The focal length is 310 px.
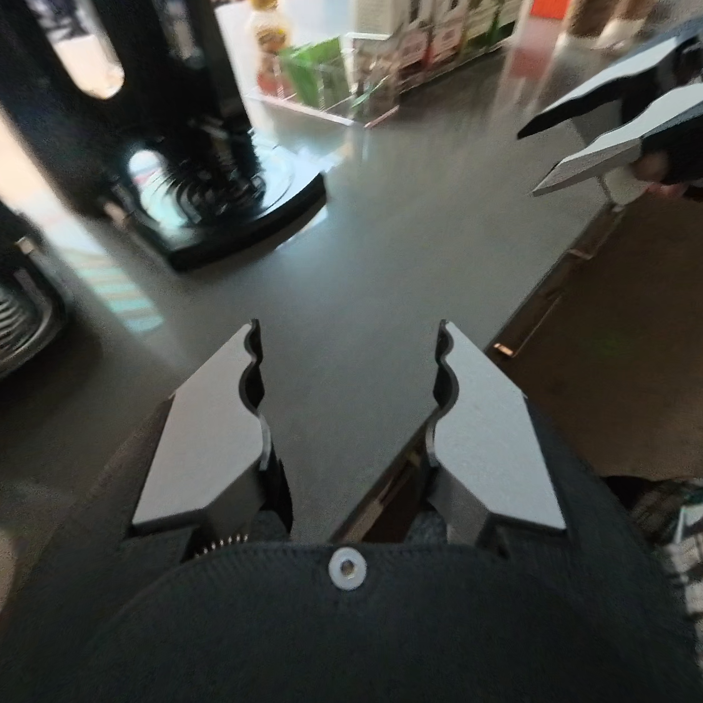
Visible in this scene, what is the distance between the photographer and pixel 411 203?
313 millimetres

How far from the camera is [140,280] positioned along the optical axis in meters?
0.261

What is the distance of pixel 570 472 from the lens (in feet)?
0.224

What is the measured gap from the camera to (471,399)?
0.088 m

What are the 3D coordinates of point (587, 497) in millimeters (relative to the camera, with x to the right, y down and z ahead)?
(48, 30, 63)

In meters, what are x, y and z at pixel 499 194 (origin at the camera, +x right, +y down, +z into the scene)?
(0.151, -0.160, 0.318)

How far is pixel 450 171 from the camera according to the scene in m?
0.347

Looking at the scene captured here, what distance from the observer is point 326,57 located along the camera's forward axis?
0.413 m

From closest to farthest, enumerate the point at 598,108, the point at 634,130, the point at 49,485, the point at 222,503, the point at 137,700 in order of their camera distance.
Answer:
the point at 137,700, the point at 222,503, the point at 49,485, the point at 634,130, the point at 598,108

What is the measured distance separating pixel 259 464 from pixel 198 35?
422 mm

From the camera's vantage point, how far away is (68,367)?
0.698ft

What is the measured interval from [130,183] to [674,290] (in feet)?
7.794

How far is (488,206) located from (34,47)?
40.7cm

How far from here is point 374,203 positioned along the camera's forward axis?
12.40 inches

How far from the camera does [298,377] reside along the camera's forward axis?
0.205m

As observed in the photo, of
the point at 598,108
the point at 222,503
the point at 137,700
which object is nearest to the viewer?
the point at 137,700

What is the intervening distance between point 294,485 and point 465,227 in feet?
0.865

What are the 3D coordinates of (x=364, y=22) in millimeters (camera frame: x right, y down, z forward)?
(17, -425, 405)

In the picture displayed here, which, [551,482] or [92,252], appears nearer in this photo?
[551,482]

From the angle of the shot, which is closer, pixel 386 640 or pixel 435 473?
pixel 386 640

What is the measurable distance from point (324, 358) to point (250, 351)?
0.105m

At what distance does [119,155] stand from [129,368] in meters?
0.283

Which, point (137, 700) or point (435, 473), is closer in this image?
point (137, 700)
